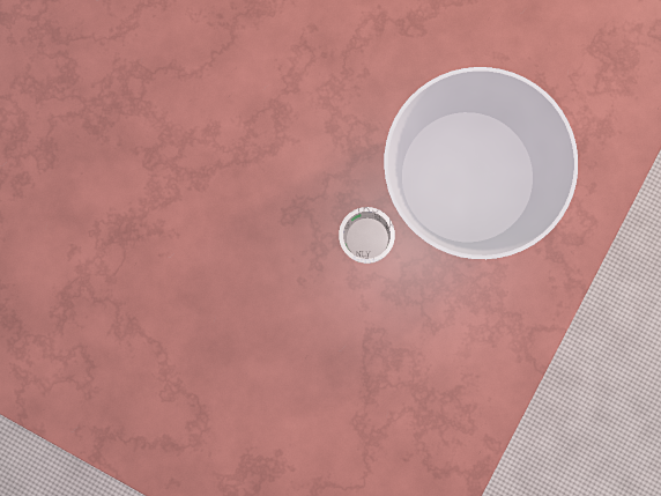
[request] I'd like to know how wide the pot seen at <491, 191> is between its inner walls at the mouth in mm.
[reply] 163 millimetres
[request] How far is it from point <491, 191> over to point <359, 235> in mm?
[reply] 139 millimetres
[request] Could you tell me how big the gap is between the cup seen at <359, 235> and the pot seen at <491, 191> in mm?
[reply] 10 millimetres
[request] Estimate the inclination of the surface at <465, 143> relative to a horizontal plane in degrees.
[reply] 0 deg
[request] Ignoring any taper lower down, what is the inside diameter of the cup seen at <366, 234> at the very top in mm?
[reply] 43 millimetres
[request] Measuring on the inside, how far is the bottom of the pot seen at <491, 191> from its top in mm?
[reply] 84 millimetres
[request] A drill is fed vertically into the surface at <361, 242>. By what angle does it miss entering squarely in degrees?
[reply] 0 deg
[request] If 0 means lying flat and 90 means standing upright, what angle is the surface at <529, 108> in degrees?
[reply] 80 deg
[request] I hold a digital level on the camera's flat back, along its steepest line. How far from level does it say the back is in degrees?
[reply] 4 deg
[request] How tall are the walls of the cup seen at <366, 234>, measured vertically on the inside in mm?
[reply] 60 millimetres
